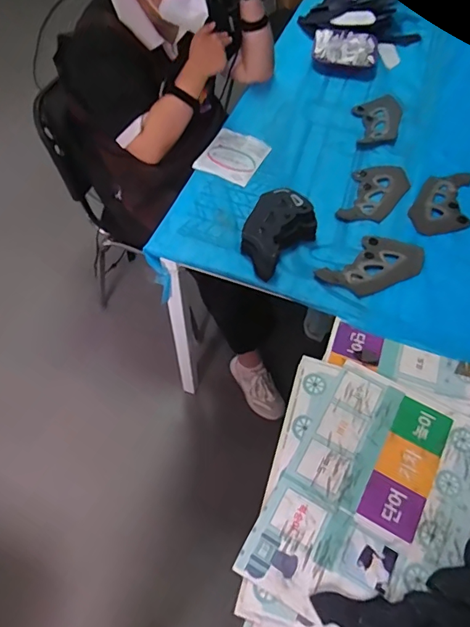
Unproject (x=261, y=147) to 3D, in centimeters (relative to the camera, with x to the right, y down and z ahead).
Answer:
(6.5, -40.2, 113.2)

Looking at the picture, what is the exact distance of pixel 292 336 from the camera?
1616 millimetres

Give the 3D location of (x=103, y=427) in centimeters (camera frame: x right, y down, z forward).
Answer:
(-60.4, 52.5, 214.2)

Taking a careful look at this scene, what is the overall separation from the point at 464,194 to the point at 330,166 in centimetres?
30.3

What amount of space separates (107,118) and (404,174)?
0.754 metres

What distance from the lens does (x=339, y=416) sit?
29.78 inches

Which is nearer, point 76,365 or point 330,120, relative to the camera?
point 330,120

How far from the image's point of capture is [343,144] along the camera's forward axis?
1.149m

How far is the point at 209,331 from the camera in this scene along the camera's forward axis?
65.40 inches

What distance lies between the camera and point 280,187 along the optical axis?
103.0cm

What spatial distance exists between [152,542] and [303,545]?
895 mm

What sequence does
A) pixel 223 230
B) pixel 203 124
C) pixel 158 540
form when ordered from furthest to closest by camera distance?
pixel 158 540 → pixel 203 124 → pixel 223 230

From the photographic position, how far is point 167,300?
1.086 metres

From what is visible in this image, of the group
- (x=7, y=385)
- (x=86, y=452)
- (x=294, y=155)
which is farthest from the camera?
(x=86, y=452)

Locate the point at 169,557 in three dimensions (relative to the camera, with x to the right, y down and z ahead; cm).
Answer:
(-19.0, 70.7, 135.3)

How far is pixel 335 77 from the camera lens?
1.297m

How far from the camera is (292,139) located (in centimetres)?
115.6

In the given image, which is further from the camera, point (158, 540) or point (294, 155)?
point (158, 540)

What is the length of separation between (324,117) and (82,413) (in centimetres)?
158.7

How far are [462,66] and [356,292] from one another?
87.8 centimetres

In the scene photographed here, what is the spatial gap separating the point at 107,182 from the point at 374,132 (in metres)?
0.720

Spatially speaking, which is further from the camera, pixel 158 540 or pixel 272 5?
pixel 272 5

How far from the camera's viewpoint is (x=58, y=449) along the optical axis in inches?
80.14
